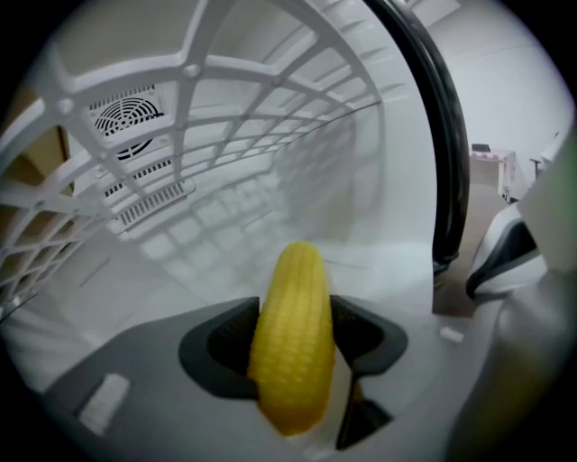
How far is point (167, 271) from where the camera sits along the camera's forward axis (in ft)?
0.40

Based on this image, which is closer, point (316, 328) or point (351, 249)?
point (316, 328)

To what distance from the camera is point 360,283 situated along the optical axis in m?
0.13

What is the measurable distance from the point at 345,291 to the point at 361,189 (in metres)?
0.12

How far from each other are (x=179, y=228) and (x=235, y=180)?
9.8 cm

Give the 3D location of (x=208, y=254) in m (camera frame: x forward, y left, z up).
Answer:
(0.157, 0.105, -0.031)

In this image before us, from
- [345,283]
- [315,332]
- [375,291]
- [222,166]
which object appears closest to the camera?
[315,332]

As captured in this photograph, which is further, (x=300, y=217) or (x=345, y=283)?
(x=300, y=217)

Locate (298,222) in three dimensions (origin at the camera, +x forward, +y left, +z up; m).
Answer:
(0.246, -0.015, 0.014)

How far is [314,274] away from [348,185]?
0.11 meters

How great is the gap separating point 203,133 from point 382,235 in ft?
0.88

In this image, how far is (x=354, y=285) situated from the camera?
131 mm

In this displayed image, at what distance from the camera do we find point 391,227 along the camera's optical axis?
14.3 cm

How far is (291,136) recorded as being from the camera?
0.16m

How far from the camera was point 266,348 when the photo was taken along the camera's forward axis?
7.0cm

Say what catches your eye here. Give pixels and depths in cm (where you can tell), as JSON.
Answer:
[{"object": "vent grille", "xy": [131, 122]}, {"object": "yellow corn cob", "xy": [290, 335], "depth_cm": 7.4}]

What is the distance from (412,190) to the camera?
110mm

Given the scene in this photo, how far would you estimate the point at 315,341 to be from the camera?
0.241 ft
